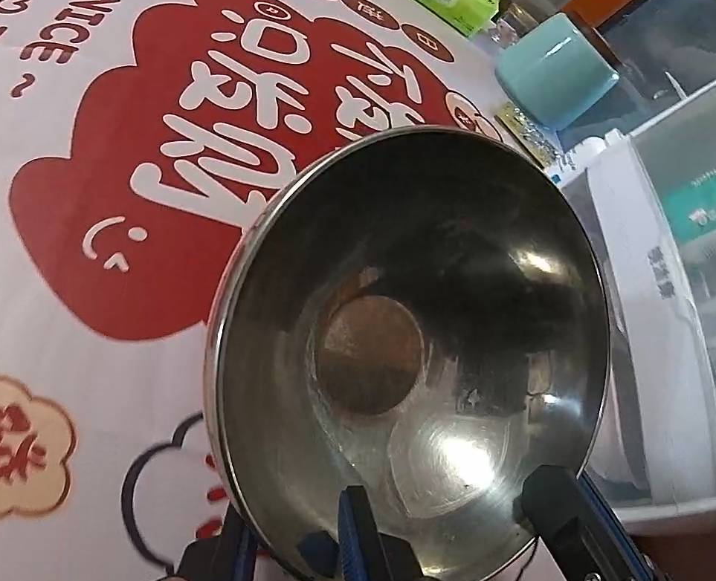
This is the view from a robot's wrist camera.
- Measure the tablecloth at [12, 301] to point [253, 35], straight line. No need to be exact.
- About 10 in.
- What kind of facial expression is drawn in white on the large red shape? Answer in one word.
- Smile
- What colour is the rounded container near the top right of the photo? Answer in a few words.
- Pale blue-green
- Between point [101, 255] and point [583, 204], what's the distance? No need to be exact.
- Approximately 12 in.
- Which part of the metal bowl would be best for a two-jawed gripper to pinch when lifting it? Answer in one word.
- Rim
